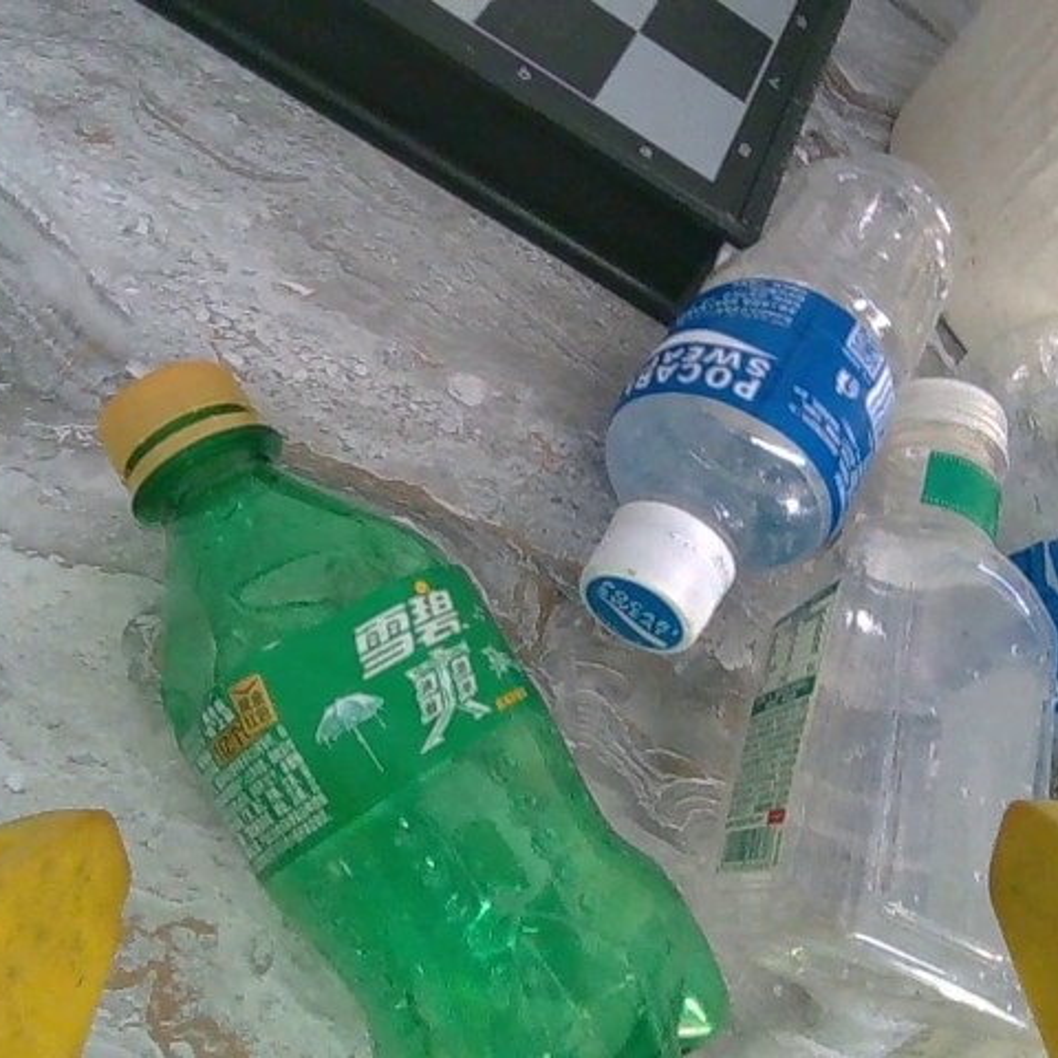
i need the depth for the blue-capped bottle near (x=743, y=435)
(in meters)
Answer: Maybe 0.192 m.
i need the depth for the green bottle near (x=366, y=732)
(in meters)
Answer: Maybe 0.137 m.
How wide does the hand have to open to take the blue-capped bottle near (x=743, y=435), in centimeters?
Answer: The blue-capped bottle near (x=743, y=435): about 5.8 cm.
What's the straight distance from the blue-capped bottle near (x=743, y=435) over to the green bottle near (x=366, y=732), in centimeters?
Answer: Looks like 10.5 cm.
